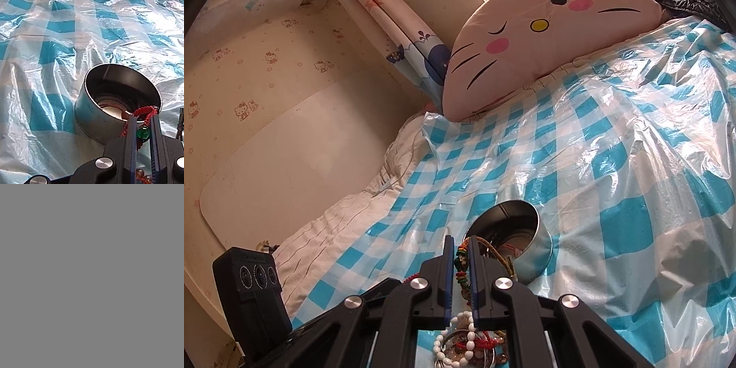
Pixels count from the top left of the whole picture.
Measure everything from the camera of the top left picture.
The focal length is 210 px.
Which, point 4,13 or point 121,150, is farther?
point 4,13

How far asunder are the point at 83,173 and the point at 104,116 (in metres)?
0.139

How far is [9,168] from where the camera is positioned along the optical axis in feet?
0.602

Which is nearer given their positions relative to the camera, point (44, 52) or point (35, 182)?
point (35, 182)

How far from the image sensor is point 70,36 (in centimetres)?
38.0

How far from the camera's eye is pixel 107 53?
0.363m

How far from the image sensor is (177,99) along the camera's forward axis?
30.5cm

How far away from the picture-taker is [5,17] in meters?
0.386

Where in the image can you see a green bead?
(143,133)

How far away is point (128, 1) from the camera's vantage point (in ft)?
1.957

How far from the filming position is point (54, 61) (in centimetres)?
31.1

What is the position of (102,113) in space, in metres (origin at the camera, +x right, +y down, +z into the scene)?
(0.010, 0.022, 0.216)

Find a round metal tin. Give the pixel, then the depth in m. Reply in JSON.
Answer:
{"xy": [116, 105], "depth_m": 0.287}

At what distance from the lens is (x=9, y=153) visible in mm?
194

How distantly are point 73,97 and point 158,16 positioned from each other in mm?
395

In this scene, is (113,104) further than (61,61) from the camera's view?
No

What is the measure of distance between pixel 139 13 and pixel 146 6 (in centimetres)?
6.1

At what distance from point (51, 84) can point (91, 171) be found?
211 mm

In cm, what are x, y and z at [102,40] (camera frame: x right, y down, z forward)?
(1.9, -9.6, 39.2)
